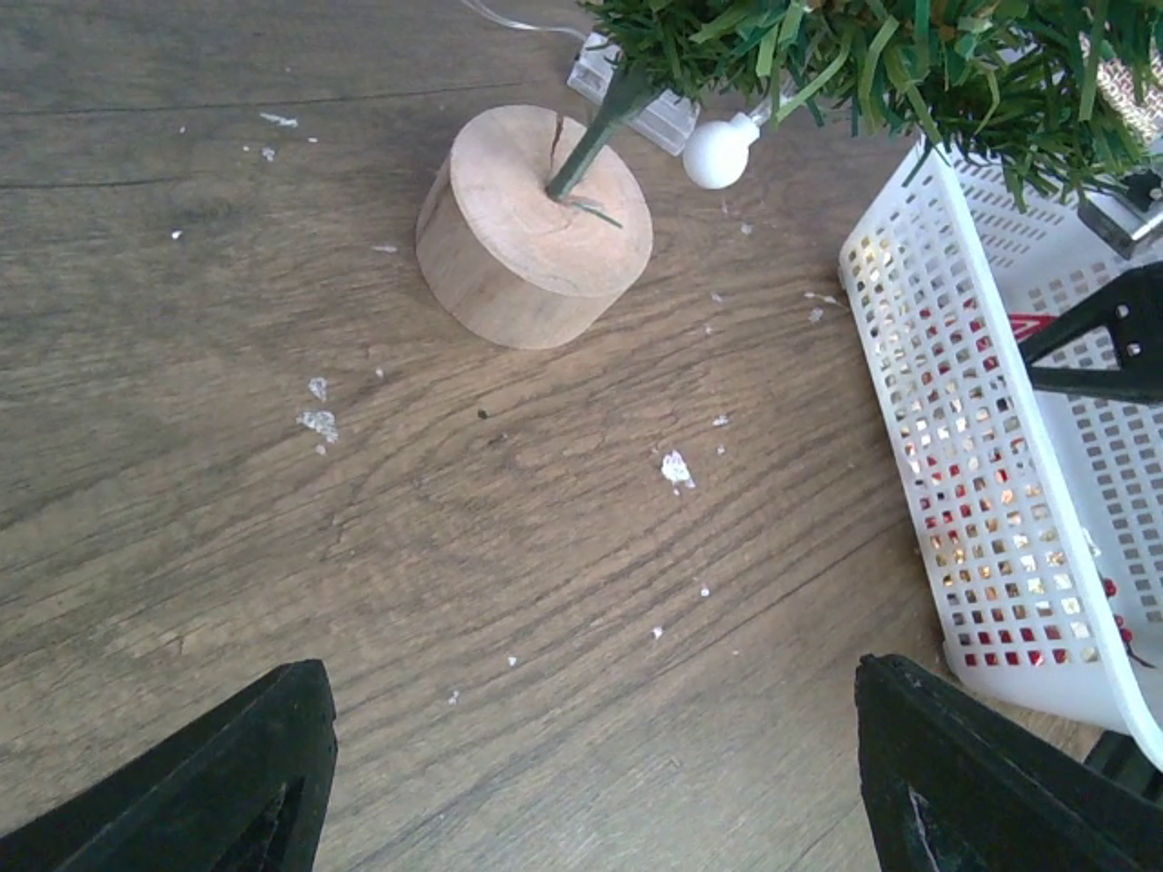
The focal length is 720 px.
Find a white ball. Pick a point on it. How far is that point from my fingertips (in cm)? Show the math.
Where the fingertips would meet: at (593, 701), depth ≈ 9.5 cm
White ball: at (716, 146), depth ≈ 16.6 cm
Forward = object depth − fingertip depth = 16.6 − 9.5 = 7.1 cm
Right of the fingertips ≈ 2.9 cm
Down from the fingertips ≈ -10.4 cm
Total distance = √(forward² + right² + down²) = √(7.1² + 2.9² + (-10.4)²) = 12.9 cm
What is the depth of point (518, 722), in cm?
26.7
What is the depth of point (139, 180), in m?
0.266
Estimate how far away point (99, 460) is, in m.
0.230
